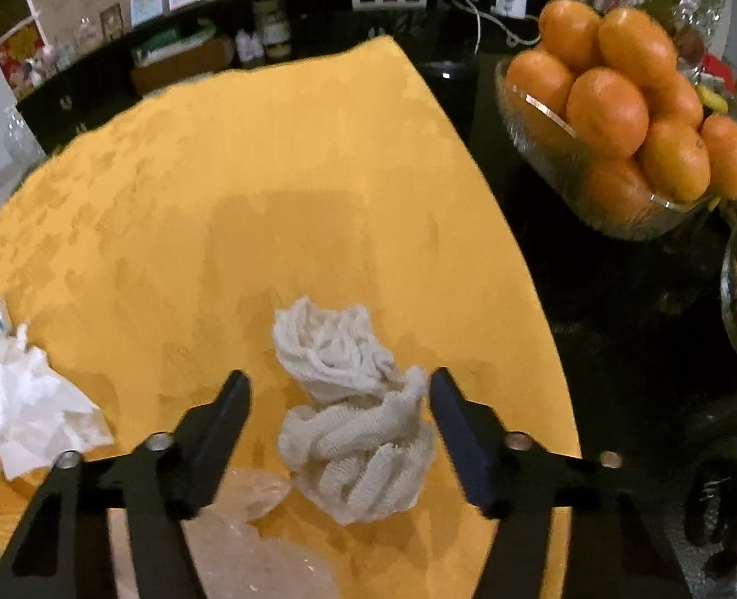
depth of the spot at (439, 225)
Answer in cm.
I'd say 17.2 cm.

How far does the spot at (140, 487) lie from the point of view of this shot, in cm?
Maybe 5.0 cm.

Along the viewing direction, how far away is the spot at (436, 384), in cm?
The spot at (436, 384) sits about 10.3 cm away.

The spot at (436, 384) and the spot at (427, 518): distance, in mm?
My estimate is 54 mm.

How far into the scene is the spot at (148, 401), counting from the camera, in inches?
5.1 in, roughly.

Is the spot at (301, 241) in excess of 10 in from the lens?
no

